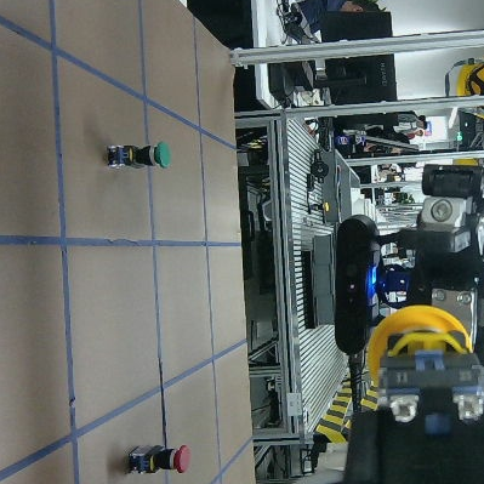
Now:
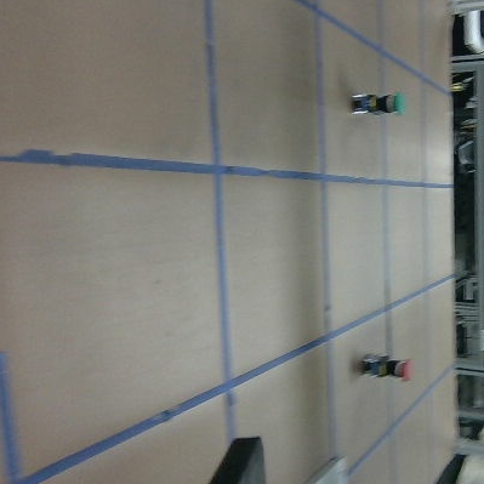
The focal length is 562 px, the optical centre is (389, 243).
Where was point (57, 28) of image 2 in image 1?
out of view
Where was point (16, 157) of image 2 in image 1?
out of view
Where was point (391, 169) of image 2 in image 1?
[162, 228]
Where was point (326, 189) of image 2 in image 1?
[71, 256]
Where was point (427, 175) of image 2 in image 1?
[210, 233]
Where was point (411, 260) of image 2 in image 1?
[193, 328]
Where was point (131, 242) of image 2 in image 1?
out of view
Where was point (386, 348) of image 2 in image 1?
[160, 436]
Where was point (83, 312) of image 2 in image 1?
out of view
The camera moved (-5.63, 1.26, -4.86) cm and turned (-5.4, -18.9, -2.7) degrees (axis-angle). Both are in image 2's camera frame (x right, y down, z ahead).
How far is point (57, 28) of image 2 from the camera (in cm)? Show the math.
Same point in image 1: out of view, so can't triangulate
Depth by eye: about 43.1 cm
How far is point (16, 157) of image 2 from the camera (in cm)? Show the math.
Same point in image 1: out of view, so can't triangulate
Depth by eye: about 40.3 cm
